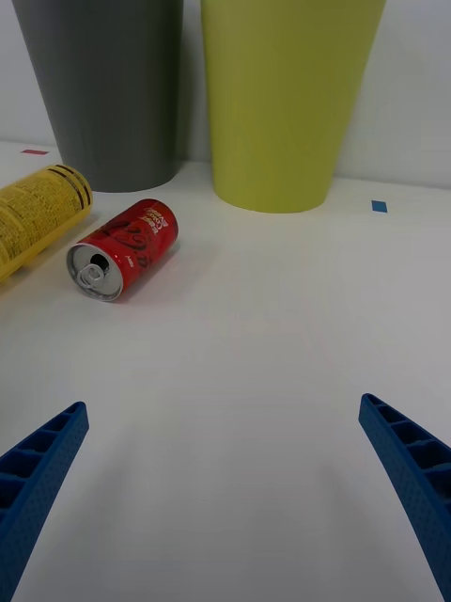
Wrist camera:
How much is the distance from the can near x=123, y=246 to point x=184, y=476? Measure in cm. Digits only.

17.7

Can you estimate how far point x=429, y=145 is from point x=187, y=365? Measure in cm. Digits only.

50.8

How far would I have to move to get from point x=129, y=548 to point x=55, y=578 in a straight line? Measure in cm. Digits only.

3.1

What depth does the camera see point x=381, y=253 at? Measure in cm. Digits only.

39.2

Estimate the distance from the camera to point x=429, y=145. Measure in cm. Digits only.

53.3

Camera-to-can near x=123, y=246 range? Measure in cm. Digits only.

29.0

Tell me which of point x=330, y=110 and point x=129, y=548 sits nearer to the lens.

point x=129, y=548

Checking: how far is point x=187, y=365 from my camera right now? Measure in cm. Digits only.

25.5

